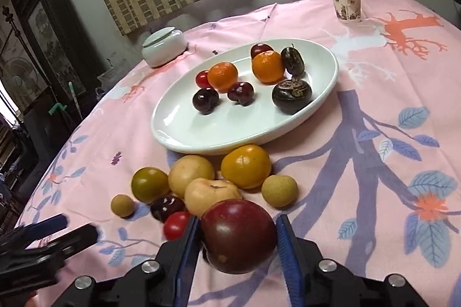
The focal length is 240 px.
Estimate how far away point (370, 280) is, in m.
0.07
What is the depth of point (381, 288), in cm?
6.4
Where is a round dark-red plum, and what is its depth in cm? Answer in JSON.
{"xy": [238, 236], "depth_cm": 10.7}
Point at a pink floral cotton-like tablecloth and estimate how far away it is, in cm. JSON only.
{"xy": [416, 110], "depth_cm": 19.2}
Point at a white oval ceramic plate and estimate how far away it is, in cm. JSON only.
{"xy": [182, 130], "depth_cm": 30.8}
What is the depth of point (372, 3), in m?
0.43
